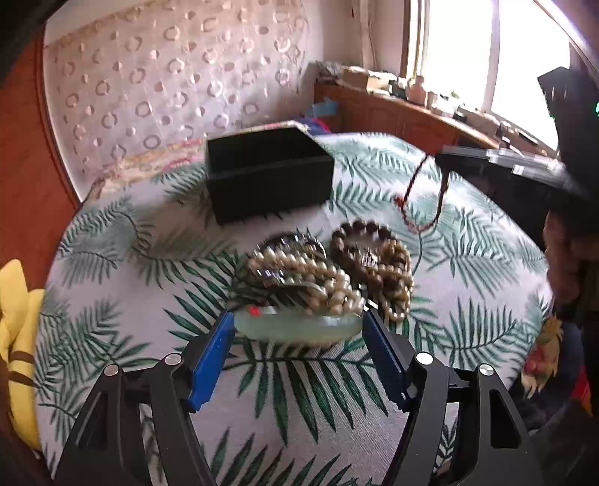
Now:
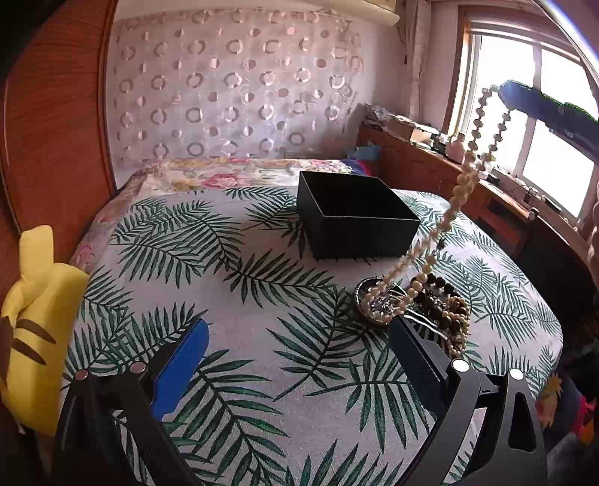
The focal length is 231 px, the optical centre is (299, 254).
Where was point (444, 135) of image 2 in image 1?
[403, 79]
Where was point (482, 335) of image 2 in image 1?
[438, 286]
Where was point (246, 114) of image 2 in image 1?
[195, 96]
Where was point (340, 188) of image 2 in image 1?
[253, 145]
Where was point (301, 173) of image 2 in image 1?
[207, 141]
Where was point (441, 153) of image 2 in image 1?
[401, 98]
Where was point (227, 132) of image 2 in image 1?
[179, 118]
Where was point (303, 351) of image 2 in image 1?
[194, 328]
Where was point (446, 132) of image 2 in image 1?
[404, 76]
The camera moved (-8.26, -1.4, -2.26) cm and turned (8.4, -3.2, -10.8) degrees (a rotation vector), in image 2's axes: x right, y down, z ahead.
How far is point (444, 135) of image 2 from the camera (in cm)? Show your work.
Same point in image 1: (403, 79)
Lens distortion: too large to triangulate
Depth ~ 147.3 cm
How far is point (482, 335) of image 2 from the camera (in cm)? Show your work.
Same point in image 1: (438, 286)
Lens distortion: too large to triangulate
Depth ~ 18.6 cm
